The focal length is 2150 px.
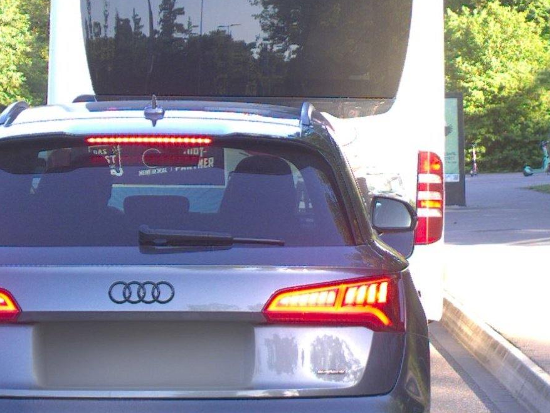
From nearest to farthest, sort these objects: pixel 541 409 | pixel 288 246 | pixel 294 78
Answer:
pixel 288 246, pixel 541 409, pixel 294 78

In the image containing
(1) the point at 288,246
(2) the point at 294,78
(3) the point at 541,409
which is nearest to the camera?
(1) the point at 288,246

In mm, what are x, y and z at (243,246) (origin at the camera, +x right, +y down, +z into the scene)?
(-96, 121, 6579)

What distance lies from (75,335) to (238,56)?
683cm

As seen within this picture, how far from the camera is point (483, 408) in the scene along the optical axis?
40.1ft

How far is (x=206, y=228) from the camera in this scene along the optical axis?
23.1 ft

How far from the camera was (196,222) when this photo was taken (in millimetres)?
6636

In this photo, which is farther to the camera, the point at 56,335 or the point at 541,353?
the point at 541,353

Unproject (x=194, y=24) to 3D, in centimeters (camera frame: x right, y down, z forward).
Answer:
(-50, -112, 1322)

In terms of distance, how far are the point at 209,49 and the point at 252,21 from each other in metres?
0.33

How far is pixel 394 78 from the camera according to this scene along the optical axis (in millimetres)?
13269

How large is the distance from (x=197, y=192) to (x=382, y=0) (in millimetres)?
6734

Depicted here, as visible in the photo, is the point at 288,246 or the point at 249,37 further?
the point at 249,37

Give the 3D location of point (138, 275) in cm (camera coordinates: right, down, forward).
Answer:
(-42, 21, 662)

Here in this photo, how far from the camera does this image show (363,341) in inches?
262

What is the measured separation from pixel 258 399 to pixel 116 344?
1.53 feet

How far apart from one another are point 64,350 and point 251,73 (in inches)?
278

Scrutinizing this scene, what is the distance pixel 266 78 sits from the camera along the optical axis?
1326 cm

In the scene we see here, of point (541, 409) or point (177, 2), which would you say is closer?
point (541, 409)

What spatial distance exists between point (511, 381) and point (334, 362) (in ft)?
23.4

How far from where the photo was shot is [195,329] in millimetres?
6549

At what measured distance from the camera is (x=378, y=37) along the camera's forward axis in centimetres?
1327

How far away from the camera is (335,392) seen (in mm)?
6585
